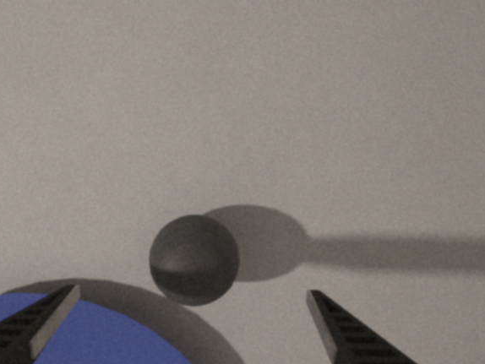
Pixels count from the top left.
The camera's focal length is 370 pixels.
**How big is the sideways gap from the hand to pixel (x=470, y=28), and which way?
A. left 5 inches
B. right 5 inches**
B. right 5 inches

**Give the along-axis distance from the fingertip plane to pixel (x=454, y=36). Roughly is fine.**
2 inches

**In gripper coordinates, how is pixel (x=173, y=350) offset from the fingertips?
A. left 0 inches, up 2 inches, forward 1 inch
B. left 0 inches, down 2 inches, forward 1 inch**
B. left 0 inches, down 2 inches, forward 1 inch

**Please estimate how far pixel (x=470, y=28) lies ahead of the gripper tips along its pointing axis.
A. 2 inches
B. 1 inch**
A. 2 inches

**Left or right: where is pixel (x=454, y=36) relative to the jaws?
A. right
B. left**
A. right

